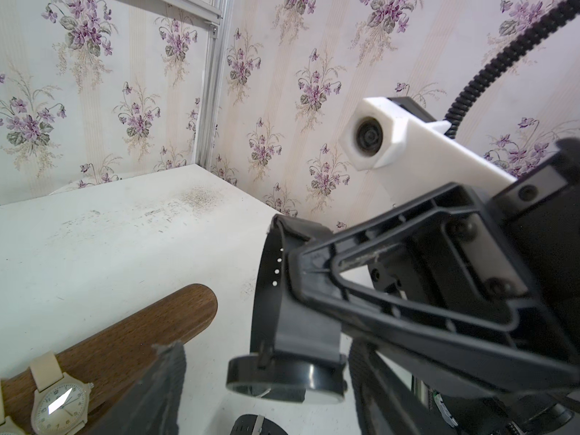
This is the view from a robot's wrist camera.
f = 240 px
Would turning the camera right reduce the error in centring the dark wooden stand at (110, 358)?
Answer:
no
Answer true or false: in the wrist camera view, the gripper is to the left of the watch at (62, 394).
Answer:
false
